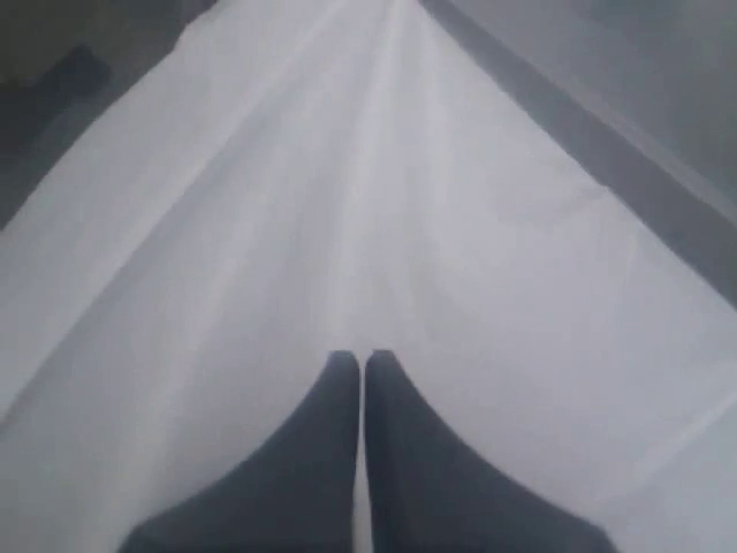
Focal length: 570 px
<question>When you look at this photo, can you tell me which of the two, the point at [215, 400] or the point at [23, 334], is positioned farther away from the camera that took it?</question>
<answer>the point at [23, 334]</answer>
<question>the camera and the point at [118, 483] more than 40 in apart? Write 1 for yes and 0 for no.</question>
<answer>0</answer>
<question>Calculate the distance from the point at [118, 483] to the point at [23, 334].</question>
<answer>8.1 in</answer>
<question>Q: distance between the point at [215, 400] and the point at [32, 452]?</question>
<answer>10.0 in</answer>
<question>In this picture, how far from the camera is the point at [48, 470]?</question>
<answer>25.4 in</answer>
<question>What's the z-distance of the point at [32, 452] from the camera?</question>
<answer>25.5 in</answer>
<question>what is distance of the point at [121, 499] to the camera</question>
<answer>25.3 in</answer>
